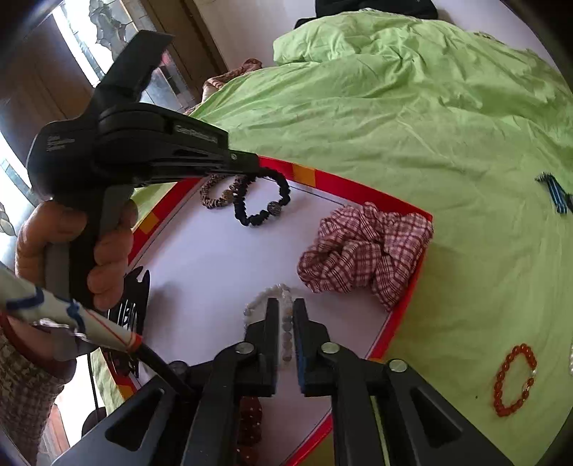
Need depth of point x=176, y=336 from the camera. 163 mm
Distance of point x=334, y=312 from the lens? 144 mm
please estimate depth for point x=206, y=355 148 mm
Q: distance between point x=341, y=138 and point x=176, y=336? 289 mm
Q: distance between point x=437, y=360 and point x=124, y=122? 223 mm
Is point x=437, y=360 farther from the camera than point x=341, y=138? (Y/N) N
